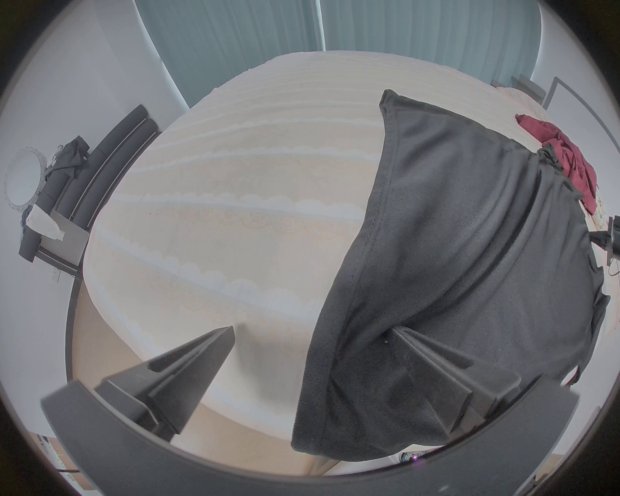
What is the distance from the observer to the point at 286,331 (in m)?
0.099

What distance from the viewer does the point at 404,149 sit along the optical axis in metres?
0.153

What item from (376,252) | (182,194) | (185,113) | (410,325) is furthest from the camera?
(185,113)

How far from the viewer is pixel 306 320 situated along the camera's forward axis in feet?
0.329

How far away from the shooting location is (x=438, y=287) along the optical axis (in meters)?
0.091

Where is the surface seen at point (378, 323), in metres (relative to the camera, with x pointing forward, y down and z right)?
(0.090, 0.045, 0.041)

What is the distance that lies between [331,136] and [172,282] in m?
0.225

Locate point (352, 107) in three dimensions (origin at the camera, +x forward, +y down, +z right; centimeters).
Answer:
(20.6, -21.4, 6.6)

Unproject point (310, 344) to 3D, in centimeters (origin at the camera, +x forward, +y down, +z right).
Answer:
(8.7, 5.5, 0.1)

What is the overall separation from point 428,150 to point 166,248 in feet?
0.995

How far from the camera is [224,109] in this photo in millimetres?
281

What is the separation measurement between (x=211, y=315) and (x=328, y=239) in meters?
0.103

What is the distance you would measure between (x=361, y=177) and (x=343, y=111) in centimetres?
14.7

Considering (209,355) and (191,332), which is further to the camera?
(191,332)

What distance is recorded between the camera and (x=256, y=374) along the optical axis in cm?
8.8

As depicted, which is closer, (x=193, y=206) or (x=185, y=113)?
(x=193, y=206)

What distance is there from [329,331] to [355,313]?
0.75 inches

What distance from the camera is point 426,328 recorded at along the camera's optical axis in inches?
3.36

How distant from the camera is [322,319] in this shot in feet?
0.305

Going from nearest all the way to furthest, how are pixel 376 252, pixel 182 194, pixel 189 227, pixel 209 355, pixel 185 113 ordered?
pixel 209 355
pixel 376 252
pixel 189 227
pixel 182 194
pixel 185 113

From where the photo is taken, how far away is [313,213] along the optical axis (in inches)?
5.21

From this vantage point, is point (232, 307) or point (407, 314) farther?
point (232, 307)

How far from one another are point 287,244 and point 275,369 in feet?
0.281
